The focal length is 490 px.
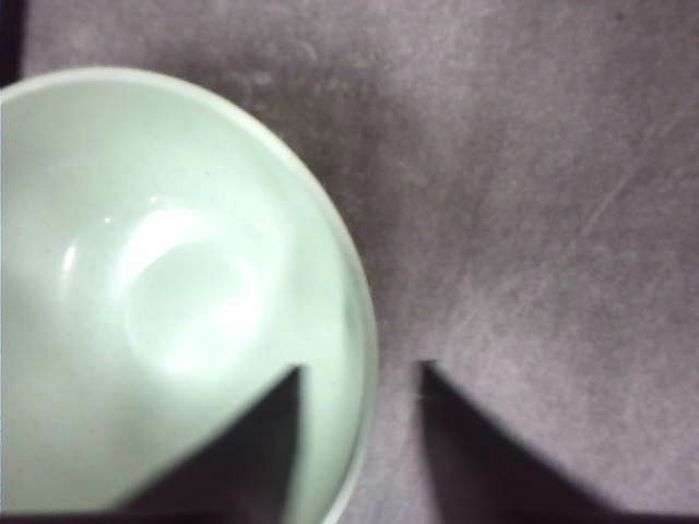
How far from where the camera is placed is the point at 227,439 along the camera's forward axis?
0.283ft

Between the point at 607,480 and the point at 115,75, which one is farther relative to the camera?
the point at 607,480

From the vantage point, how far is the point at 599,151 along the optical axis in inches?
5.96

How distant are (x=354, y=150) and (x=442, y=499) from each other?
0.107 metres

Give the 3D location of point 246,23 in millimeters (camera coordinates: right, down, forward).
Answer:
(-38, -79, 166)

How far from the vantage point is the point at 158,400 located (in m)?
0.174

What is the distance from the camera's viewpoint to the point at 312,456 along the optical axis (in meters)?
0.130

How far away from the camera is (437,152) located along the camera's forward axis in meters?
0.158

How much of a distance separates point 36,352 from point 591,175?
184 mm

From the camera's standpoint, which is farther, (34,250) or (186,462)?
(34,250)

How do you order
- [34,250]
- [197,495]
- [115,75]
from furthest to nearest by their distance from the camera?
[34,250]
[115,75]
[197,495]

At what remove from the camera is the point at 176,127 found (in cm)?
13.0

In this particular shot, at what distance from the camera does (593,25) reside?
0.151 meters

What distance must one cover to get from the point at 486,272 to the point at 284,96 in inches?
3.46

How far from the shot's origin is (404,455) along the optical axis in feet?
0.534

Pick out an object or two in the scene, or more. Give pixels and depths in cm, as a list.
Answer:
- bowl [165, 284]: 17.1 cm

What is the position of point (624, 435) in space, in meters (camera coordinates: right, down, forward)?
(0.082, 0.054, 0.153)

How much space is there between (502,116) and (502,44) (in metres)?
0.022
